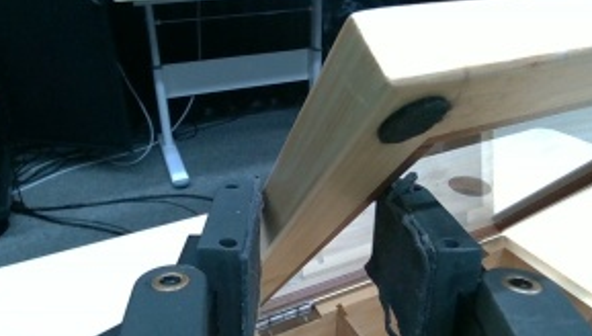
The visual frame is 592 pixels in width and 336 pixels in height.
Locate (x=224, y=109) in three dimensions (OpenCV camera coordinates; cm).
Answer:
(-38.8, -31.2, 239.4)

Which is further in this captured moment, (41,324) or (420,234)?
(41,324)

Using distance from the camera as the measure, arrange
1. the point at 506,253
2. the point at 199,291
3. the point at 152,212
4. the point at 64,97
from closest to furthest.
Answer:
1. the point at 199,291
2. the point at 506,253
3. the point at 152,212
4. the point at 64,97

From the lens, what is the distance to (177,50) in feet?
6.195

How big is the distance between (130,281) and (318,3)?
184.5cm

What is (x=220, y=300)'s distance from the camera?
0.250 ft

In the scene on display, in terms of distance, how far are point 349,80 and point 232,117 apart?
94.21 inches

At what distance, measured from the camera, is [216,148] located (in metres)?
2.081

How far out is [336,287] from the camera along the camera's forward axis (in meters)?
0.273

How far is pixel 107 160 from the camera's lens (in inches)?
76.44

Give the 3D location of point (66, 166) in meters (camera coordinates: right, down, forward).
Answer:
(-0.996, -0.004, 1.882)

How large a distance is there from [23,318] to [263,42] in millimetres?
1836

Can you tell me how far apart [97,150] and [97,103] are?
11.58 inches

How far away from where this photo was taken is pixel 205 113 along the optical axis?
232.3 cm

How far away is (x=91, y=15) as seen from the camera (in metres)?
1.588

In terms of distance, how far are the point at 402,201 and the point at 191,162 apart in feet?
6.293

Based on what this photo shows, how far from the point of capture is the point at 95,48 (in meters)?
1.653

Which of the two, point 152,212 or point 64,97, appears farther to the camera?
point 64,97

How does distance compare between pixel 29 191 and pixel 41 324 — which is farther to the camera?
pixel 29 191

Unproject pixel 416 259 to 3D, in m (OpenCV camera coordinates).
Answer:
(0.021, 0.016, 0.079)

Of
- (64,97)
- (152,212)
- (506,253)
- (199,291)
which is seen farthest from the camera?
(64,97)

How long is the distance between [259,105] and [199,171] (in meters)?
0.773

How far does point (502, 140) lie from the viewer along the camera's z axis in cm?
67.9
